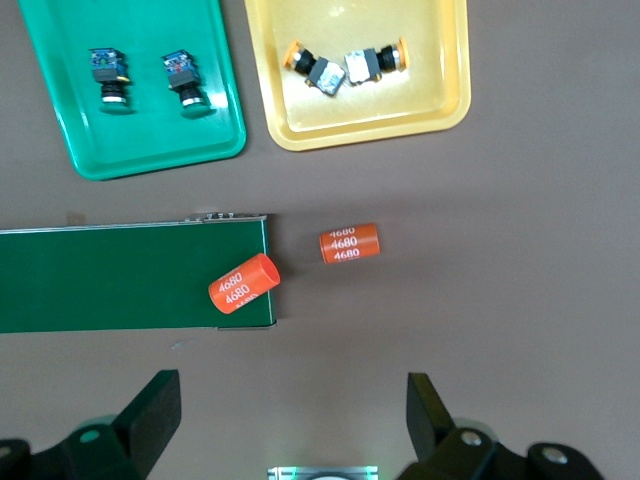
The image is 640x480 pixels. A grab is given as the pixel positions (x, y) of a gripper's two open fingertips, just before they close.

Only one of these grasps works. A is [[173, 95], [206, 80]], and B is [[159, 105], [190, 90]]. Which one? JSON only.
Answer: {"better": "A", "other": "finger_hits_object"}

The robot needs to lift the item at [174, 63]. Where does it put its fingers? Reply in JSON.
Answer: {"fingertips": [[159, 89], [218, 81]]}

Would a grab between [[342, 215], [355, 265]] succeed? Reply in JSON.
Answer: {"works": true}

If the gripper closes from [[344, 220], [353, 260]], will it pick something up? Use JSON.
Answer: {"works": true}

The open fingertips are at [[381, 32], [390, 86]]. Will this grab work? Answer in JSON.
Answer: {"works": true}

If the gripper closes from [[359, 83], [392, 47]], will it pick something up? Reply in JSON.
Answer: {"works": false, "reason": "too_narrow"}

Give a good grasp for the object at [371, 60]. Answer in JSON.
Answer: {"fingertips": [[372, 42], [380, 87]]}

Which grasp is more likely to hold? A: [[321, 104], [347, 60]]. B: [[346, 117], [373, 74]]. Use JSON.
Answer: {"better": "A", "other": "misses"}

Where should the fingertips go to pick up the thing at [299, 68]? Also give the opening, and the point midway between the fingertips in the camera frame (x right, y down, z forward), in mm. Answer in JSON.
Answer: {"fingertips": [[303, 92], [325, 51]], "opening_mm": 57, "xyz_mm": [-11, -223, 508]}

